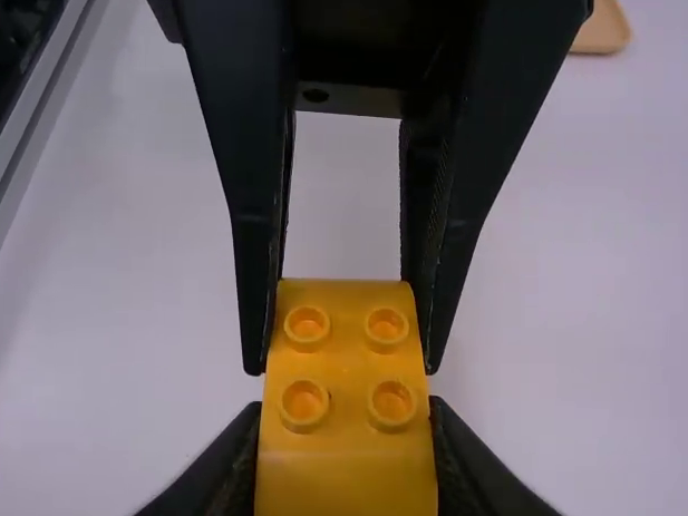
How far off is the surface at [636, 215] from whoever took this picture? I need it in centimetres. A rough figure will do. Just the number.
35
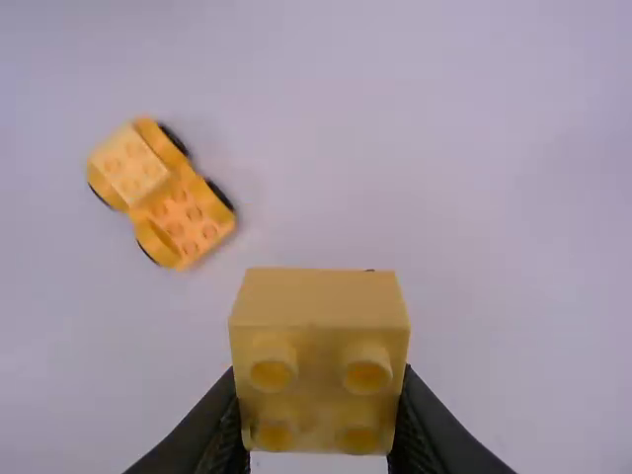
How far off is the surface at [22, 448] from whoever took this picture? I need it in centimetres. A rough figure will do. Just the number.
26
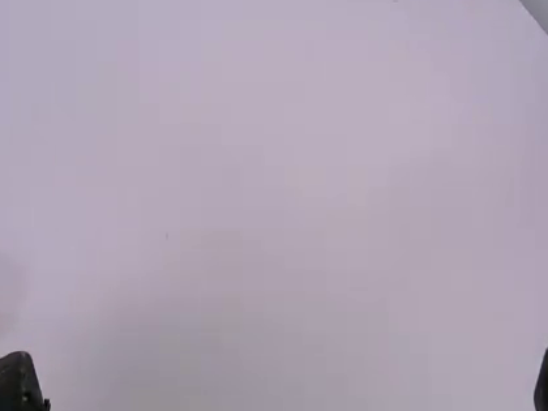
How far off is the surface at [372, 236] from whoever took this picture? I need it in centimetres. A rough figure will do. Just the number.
30
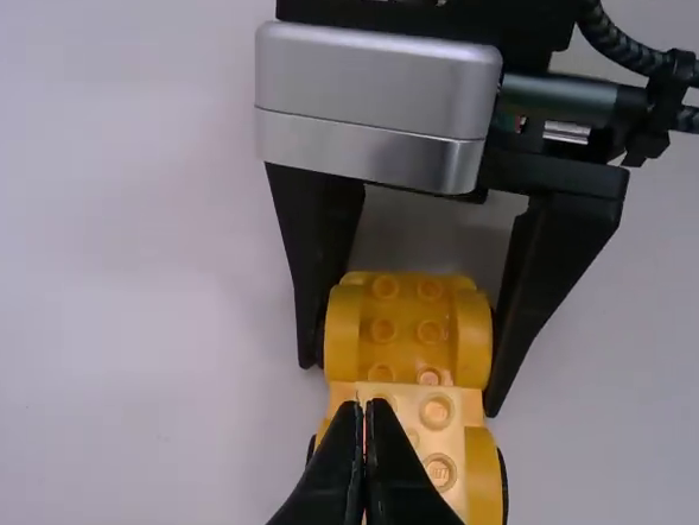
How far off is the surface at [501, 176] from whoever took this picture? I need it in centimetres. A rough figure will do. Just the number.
13
